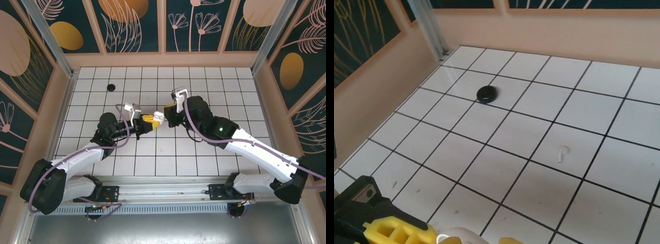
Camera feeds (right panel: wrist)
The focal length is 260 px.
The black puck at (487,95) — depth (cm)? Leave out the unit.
60.4
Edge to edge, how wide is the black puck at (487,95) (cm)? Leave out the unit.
5.0
